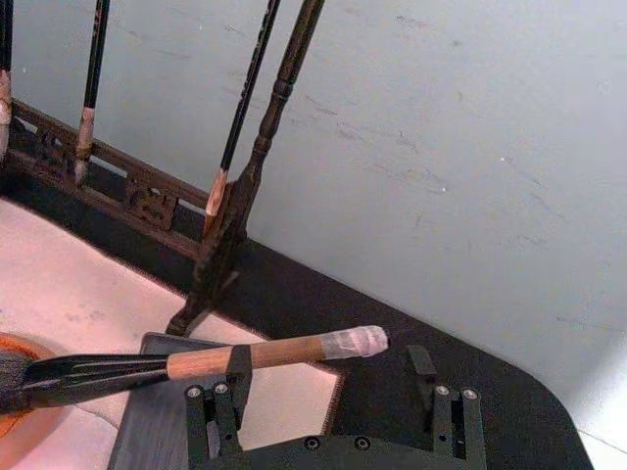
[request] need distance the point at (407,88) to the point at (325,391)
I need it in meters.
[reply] 0.299 meters
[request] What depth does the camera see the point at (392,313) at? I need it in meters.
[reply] 0.459 meters
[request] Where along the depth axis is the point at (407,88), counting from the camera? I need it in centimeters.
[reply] 39.0 centimeters
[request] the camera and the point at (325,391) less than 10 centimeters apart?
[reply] no
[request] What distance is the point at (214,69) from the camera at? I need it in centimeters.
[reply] 43.7 centimeters
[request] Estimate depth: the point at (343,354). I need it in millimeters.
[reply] 200 millimeters
